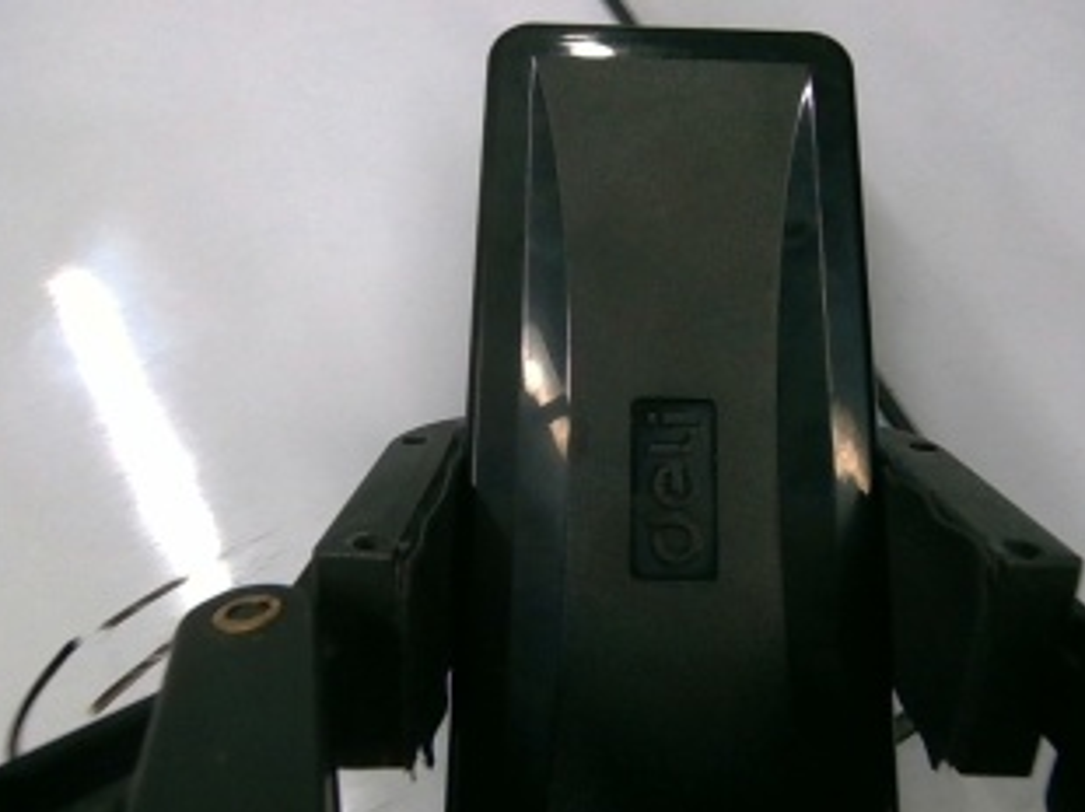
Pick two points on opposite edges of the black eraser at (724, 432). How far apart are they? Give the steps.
Real span ≈ 4.2 cm
Edge pixels: (470, 432), (869, 432)
Span in pixels = 869 − 470 = 399 px
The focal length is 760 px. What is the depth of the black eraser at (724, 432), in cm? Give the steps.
Depth = focal length × real span / span in pixels = 760 × 4.2 / 399 = 8.0 cm
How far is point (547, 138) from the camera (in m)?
0.09
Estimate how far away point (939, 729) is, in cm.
6.7
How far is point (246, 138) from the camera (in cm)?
13.0
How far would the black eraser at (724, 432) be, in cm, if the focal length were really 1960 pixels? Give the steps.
Depth = focal length × real span / span in pixels = 1960 × 4.2 / 399 = 20.6 cm
